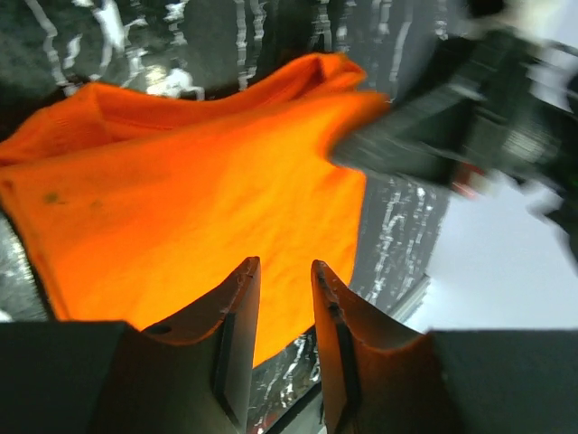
In terms of distance to the camera, between the surface at column 485, row 176 and the surface at column 371, row 62 the larger belongs to the surface at column 371, row 62.
Measured in 3D, the distance from the surface at column 371, row 62 to the surface at column 348, row 323 is 260 millimetres.
The range from the camera to the surface at column 132, row 227 is 161 millimetres.
